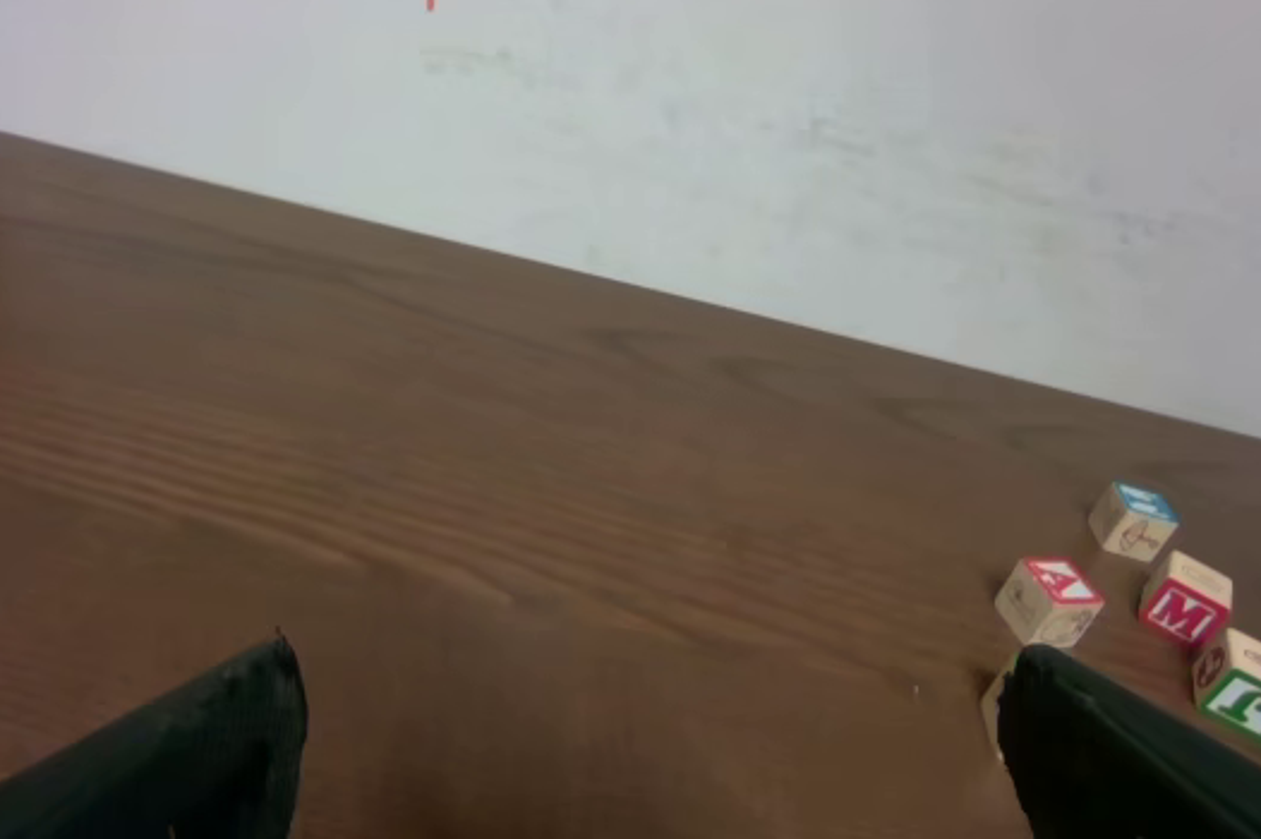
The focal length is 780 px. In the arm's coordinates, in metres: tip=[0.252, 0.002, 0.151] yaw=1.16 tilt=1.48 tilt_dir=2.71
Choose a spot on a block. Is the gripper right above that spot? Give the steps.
Block: at (1250, 691)
Where the gripper would land: below the picture
Error right in the picture: about 0.300 m
Error up in the picture: about 0.161 m
Picture right, in the arm's axes = (cos(yaw), sin(yaw)) = (cos(1.16), sin(1.16)) = (0.399, 0.917)
Picture up, in the arm's axes = (-sin(yaw), cos(yaw)) = (-0.917, 0.399)
Move = error right * picture right + error up * picture up = 0.300 * (0.399, 0.917) + 0.161 * (-0.917, 0.399) = (-0.028, 0.339) m
Goal = tip + move = (0.252, 0.002) + (-0.028, 0.339) = (0.224, 0.341) m
Distance to move = sqrt((-0.028)^2 + 0.339^2) = 0.340 m
Lined up (within 0.02 m)? 0.340 >= 0.02, so no
